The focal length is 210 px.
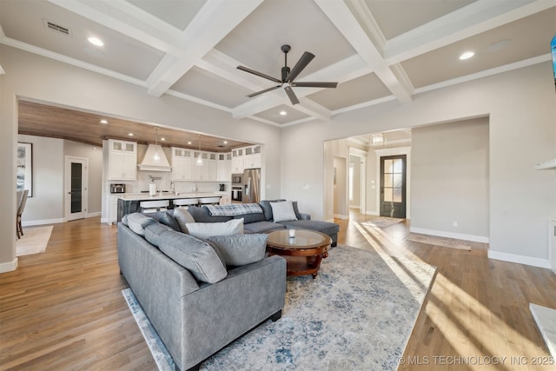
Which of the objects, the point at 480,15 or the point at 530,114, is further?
the point at 530,114

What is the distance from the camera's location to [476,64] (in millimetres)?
3303

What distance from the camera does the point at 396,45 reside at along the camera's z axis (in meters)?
2.76

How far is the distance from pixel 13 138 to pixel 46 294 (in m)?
2.13

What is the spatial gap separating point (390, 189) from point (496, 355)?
677cm

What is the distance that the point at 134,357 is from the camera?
1548 mm

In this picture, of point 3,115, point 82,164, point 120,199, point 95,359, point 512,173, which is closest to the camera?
point 95,359

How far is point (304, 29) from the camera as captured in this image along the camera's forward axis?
2510 millimetres

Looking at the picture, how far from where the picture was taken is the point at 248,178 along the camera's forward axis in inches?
291

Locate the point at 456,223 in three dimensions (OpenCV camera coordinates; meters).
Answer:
(4.10, 0.88, 4.93)

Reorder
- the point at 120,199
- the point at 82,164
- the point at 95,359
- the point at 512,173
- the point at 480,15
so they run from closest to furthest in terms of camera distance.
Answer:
the point at 95,359
the point at 480,15
the point at 512,173
the point at 120,199
the point at 82,164

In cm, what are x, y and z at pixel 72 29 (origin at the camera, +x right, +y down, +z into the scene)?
(-239, -182, 249)

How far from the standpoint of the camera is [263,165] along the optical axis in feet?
20.4

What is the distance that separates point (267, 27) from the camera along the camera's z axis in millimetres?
2480

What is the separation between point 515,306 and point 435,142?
397 centimetres

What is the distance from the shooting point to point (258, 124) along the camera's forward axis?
596 cm

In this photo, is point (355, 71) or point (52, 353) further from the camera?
point (355, 71)

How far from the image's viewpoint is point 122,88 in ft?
11.8

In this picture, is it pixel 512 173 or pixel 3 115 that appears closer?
pixel 3 115

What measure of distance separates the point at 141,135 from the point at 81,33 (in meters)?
4.13

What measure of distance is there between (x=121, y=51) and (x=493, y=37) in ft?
15.9

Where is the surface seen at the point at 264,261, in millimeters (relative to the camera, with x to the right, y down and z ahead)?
(-116, 658, 1848)

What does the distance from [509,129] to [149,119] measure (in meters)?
6.04
